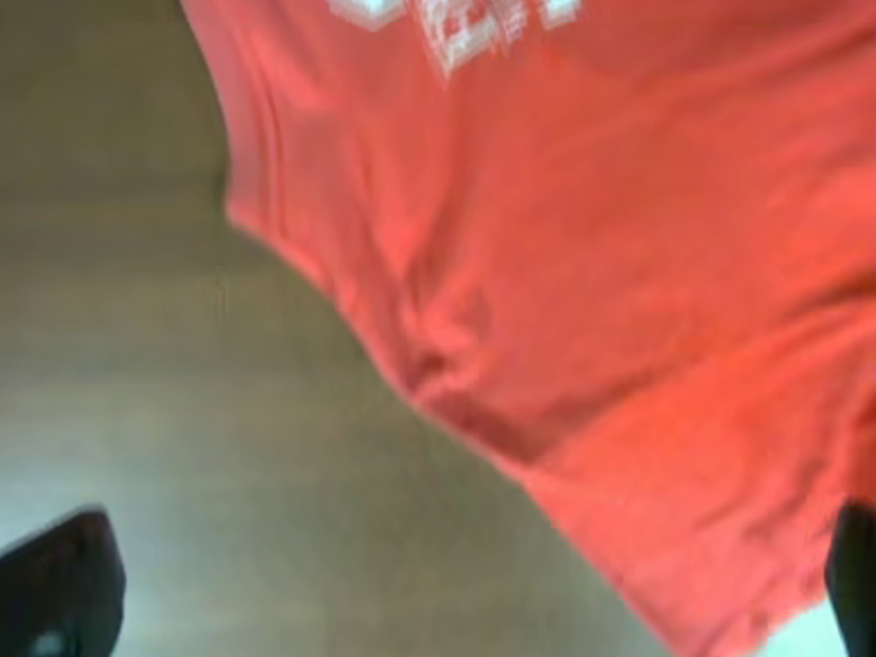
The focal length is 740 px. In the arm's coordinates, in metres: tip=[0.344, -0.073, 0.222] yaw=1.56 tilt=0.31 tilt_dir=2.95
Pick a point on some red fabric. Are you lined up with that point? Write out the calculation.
Red fabric: pixel (646, 213)
Going straight down, the gripper lands at: (447, 286)
Error right in the image ≈ 0.088 m
Error up in the image ≈ 0.033 m
Image right, in the arm's axes = (cos(yaw), sin(yaw)) = (cos(1.56), sin(1.56)) = (0.011, 1.000)
Image up, in the arm's axes = (-sin(yaw), cos(yaw)) = (-1.000, 0.011)
Move = error right · image right + error up · image up = 0.088 · (0.011, 1.000) + 0.033 · (-1.000, 0.011) = (-0.032, 0.088) m
Goal = tip + move = (0.344, -0.073) + (-0.032, 0.088) = (0.312, 0.015) m
Length of the move = √((-0.032)² + 0.088²) = 0.094 m
Lined up (within 0.02 m)? 0.094 ≥ 0.02, so no
